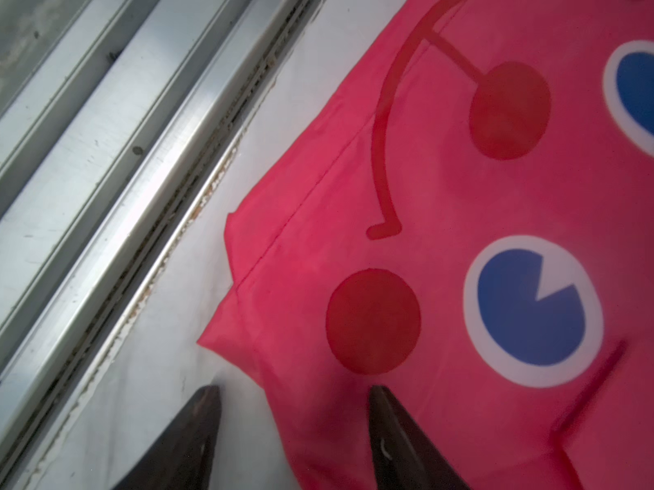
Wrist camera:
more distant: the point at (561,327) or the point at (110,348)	The point at (561,327).
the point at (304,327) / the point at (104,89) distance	10.9 centimetres.
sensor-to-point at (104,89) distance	9.2 centimetres.
